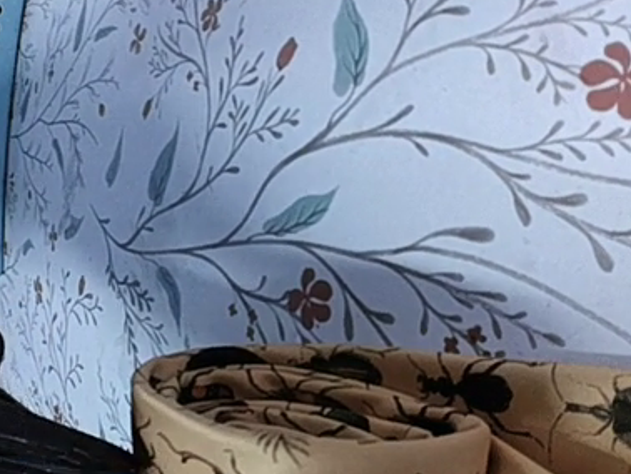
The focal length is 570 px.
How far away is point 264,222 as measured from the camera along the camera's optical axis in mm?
156

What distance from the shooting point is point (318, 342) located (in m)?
0.14

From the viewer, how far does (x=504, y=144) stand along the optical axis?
103 mm

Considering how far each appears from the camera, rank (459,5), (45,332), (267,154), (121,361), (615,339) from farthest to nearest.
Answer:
1. (45,332)
2. (121,361)
3. (267,154)
4. (459,5)
5. (615,339)

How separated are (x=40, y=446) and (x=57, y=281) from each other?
0.684 feet

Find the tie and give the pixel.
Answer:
[338, 469]

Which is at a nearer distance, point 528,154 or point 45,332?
point 528,154

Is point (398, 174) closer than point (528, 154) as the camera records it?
No

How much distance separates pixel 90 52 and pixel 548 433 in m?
0.26

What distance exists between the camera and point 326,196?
0.453 feet

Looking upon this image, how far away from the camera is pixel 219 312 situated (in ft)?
0.56

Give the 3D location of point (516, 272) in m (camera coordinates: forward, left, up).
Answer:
(0.101, -0.037, -0.006)

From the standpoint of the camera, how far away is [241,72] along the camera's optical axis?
0.546 ft

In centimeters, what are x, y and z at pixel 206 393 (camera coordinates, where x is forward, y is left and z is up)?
(11.5, 2.3, -3.2)

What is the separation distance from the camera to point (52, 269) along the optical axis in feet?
0.97

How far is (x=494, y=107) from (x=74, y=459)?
11.0cm

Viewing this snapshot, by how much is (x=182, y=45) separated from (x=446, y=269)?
0.13m

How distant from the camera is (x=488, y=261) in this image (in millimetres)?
106
